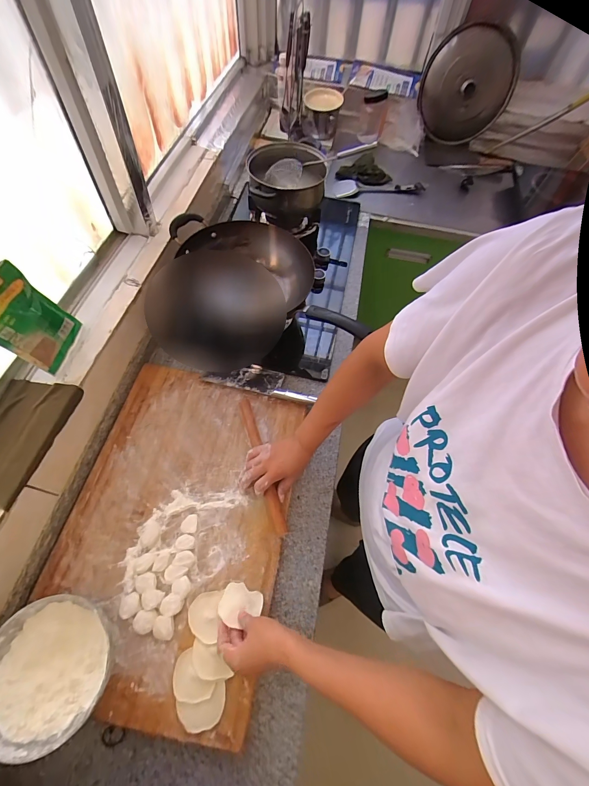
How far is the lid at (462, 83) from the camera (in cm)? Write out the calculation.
Endpoints: (467, 23), (467, 142)
Real size ≈ 44.2 cm
Size in the image = 142 - 23 = 119 px
Focal length ≈ 310 px
Distance from the camera = focal length × real size / size in the image = 310 × 44.2 / 119 = 115.1 cm
